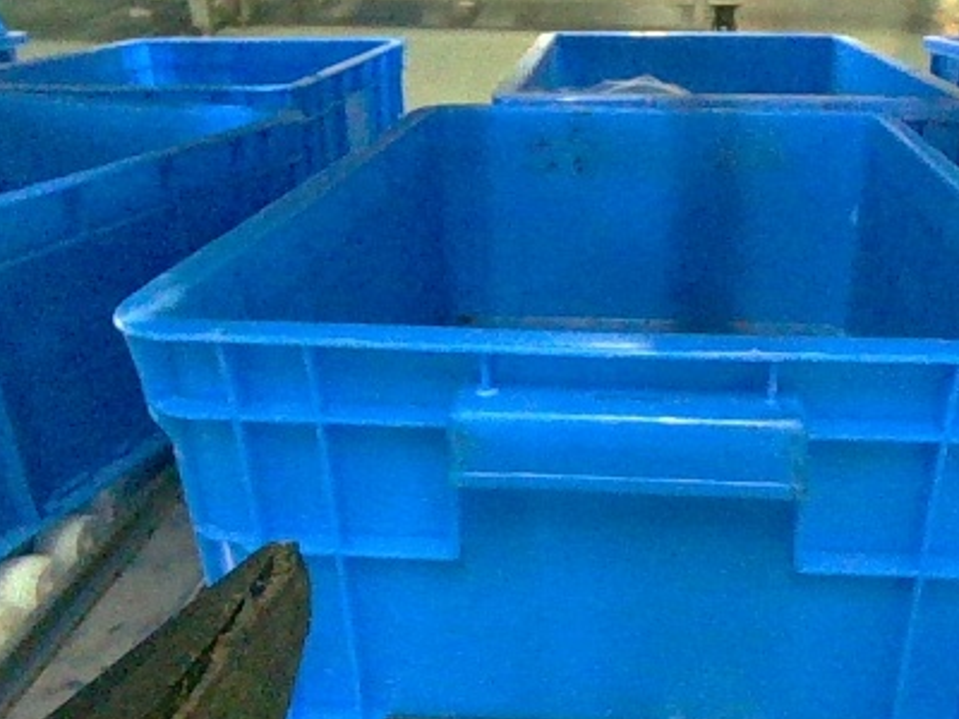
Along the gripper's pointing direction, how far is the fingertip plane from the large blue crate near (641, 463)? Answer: 146 mm forward.
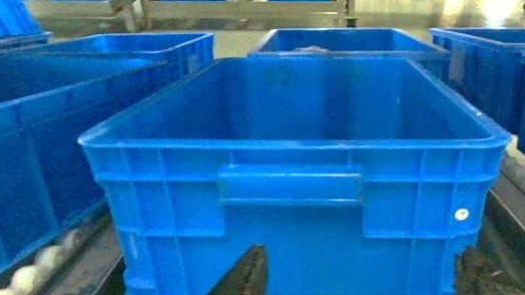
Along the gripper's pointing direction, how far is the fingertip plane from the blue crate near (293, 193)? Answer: 158 mm forward.
